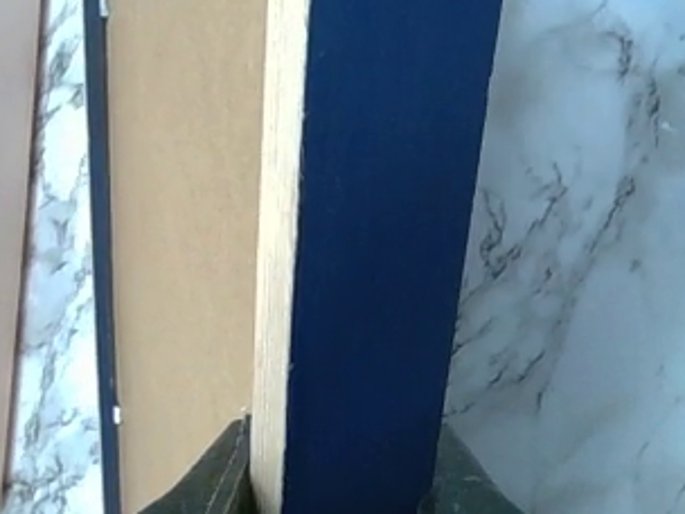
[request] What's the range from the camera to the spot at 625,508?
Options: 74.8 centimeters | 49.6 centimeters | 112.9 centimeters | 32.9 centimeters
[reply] 32.9 centimeters
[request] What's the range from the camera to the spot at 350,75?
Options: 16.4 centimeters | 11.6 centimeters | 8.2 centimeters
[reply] 8.2 centimeters
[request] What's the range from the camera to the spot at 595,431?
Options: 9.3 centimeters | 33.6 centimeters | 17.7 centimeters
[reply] 33.6 centimeters
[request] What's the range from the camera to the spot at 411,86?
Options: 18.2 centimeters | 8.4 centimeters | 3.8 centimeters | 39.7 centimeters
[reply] 8.4 centimeters
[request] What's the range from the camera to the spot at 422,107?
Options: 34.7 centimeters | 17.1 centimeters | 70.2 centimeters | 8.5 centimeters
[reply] 8.5 centimeters
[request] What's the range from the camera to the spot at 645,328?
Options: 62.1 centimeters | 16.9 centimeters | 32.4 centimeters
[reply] 32.4 centimeters
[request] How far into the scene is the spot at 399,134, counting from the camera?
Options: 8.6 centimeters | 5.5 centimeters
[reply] 8.6 centimeters
